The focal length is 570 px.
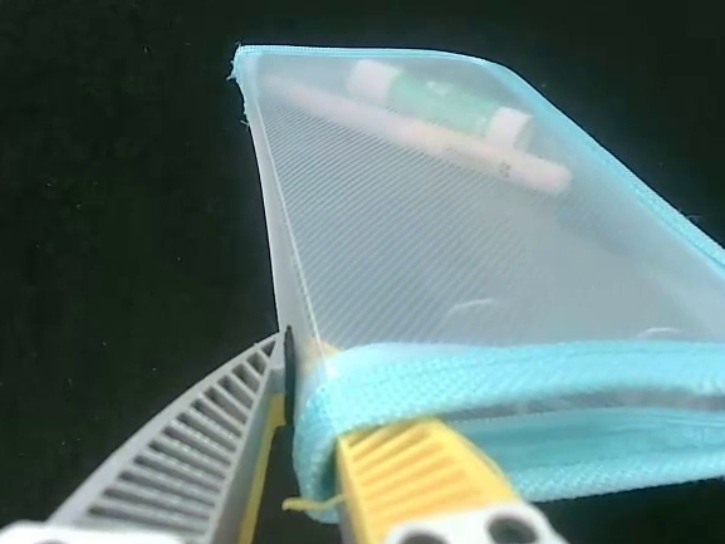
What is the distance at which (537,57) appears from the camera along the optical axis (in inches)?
11.65

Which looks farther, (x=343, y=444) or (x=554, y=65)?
(x=554, y=65)

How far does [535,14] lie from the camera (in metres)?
0.30

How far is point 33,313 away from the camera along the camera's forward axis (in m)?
0.24

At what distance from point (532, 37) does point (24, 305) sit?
0.896ft

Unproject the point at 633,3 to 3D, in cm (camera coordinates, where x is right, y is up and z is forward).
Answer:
(14.6, 14.4, 31.0)

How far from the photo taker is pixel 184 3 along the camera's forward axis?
27.8cm

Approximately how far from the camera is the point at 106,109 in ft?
0.86

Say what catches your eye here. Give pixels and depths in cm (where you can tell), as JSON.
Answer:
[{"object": "mesh", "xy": [466, 240]}, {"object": "green-and-white stick", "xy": [441, 99], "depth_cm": 26.1}, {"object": "white pen", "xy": [429, 132], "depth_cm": 25.4}]

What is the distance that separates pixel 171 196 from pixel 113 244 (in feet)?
0.11

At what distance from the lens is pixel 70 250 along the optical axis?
0.805ft

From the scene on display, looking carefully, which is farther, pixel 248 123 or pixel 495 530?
pixel 248 123

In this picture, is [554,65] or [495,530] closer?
[495,530]

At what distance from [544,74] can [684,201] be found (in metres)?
0.09

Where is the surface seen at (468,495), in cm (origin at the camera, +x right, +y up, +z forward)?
(1.7, -3.5, 9.1)

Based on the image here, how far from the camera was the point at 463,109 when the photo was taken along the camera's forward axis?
260 mm

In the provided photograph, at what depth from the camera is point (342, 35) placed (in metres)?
0.28

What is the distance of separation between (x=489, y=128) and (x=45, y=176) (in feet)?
0.65
